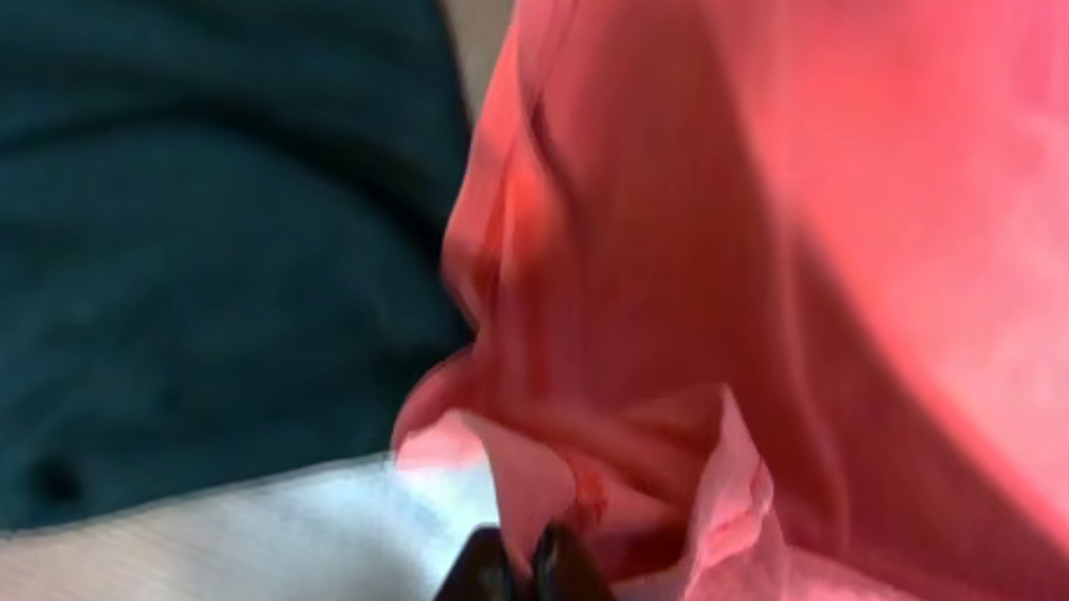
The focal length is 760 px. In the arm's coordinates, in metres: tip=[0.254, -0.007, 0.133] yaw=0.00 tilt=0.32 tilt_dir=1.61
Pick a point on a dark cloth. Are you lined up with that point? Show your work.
Dark cloth: pixel (124, 122)
Going straight down, the gripper lands at: (526, 350)
Error right in the picture ≈ -0.121 m
Error up in the picture ≈ 0.067 m
Picture right, in the arm's axes = (cos(yaw), sin(yaw)) = (cos(0.00), sin(0.00)) = (1.000, 0.000)
Picture up, in the arm's axes = (-sin(yaw), cos(yaw)) = (0.000, 1.000)
Move = error right * picture right + error up * picture up = -0.121 * (1.000, 0.000) + 0.067 * (0.000, 1.000) = (-0.121, 0.067) m
Goal = tip + move = (0.254, -0.007) + (-0.121, 0.067) = (0.133, 0.060) m
Distance to move = sqrt((-0.121)^2 + 0.067^2) = 0.138 m
Lined up (within 0.02 m)? 0.138 >= 0.02, so no
